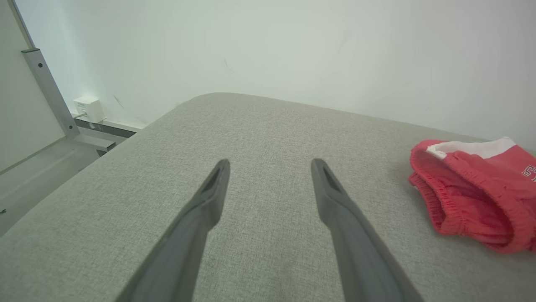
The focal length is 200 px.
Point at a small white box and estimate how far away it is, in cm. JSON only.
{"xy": [88, 108], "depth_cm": 80.9}
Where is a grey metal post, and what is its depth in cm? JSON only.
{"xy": [50, 92], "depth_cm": 70.2}
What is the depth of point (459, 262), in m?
0.175
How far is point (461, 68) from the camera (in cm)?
47.4
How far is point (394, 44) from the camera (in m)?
0.484
